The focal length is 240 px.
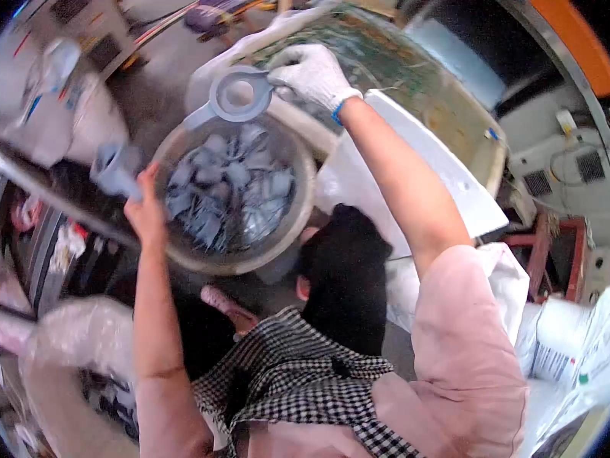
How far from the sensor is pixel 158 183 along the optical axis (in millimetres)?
688

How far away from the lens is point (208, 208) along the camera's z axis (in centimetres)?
74.5

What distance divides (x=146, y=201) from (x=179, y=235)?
17.66 inches

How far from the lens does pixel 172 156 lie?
2.305 ft

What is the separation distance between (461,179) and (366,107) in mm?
295

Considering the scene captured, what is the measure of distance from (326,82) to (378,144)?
0.093 meters

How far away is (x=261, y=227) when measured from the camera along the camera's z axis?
84.4 cm

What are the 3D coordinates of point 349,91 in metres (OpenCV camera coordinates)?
(0.051, -0.156, 0.230)

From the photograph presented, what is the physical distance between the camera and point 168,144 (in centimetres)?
70.2

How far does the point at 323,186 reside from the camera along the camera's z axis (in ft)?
2.463

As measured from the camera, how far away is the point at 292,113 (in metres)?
0.609

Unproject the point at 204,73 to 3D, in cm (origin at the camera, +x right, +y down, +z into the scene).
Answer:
(-32.0, -50.7, 58.9)

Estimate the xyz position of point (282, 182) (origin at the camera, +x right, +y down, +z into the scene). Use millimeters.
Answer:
(-77, -162, 805)

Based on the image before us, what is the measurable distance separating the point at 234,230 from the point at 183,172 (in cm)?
27.7

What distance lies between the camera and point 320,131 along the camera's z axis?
1.948ft

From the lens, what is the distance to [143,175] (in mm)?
288
